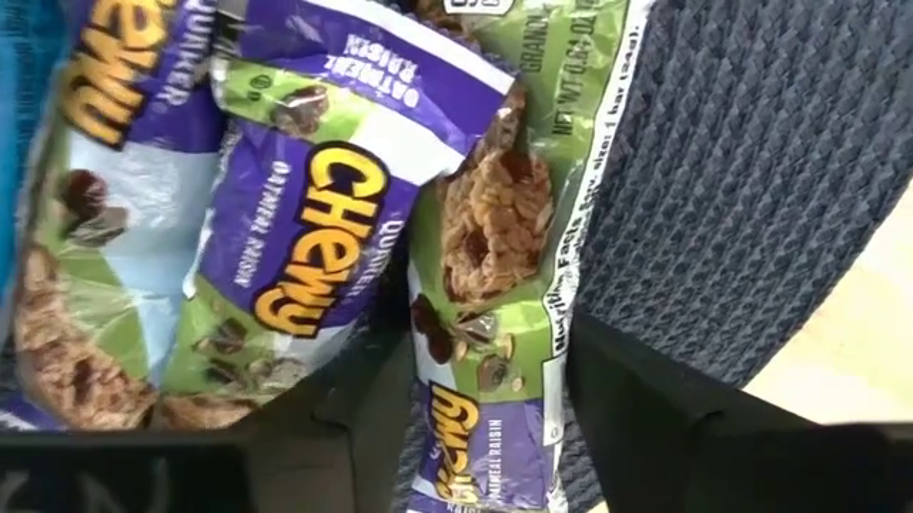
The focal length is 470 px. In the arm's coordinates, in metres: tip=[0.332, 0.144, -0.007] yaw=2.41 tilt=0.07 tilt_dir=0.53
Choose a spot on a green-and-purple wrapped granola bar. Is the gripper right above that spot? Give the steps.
Green-and-purple wrapped granola bar: at (492, 305)
Where the gripper would land: (499, 331)
Gap right in the picture ≈ -0.004 m
Gap up in the picture ≈ 0.021 m
Picture right, in the arm's axes = (cos(yaw), sin(yaw)) = (cos(2.41), sin(2.41)) = (-0.744, 0.668)
Picture up, in the arm's axes = (-sin(yaw), cos(yaw)) = (-0.668, -0.744)
Move = gap right * picture right + gap up * picture up = -0.004 * (-0.744, 0.668) + 0.021 * (-0.668, -0.744) = (-0.011, -0.018) m
New position = tip + move = (0.332, 0.144) + (-0.011, -0.018) = (0.321, 0.126) m
Distance to move = sqrt((-0.011)^2 + (-0.018)^2) = 0.021 m
Lined up (within 0.02 m)? 0.021 >= 0.02, so no
